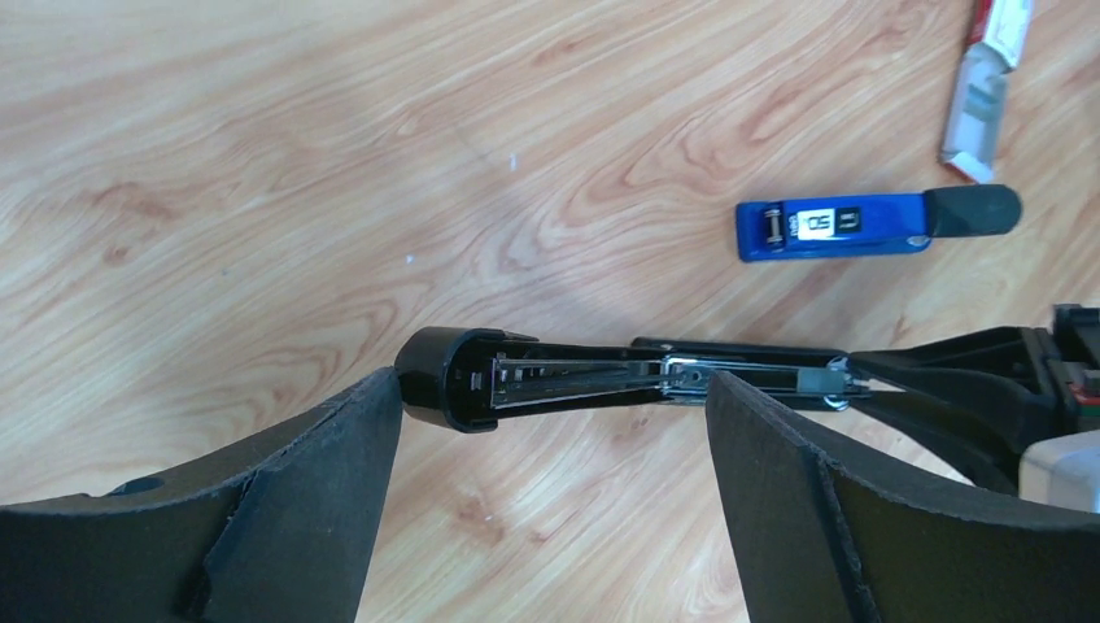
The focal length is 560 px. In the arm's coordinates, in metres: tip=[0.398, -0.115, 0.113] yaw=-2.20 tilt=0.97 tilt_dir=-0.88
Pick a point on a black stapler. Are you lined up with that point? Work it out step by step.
Black stapler: at (446, 377)
Going straight down, the gripper lands at: (530, 377)
Gap right in the image ~ -0.027 m
Gap up in the image ~ 0.001 m
Image right, in the arm's axes = (cos(yaw), sin(yaw)) = (cos(-2.20), sin(-2.20)) = (-0.589, -0.808)
Image up, in the arm's axes = (-sin(yaw), cos(yaw)) = (0.808, -0.589)
Move = gap right * image right + gap up * image up = -0.027 * (-0.589, -0.808) + 0.001 * (0.808, -0.589) = (0.017, 0.021) m
New position = tip + move = (0.398, -0.115) + (0.017, 0.021) = (0.415, -0.094) m
Length of the move = sqrt(0.017**2 + 0.021**2) = 0.027 m
Lined up (within 0.02 m)? 0.027 >= 0.02, so no
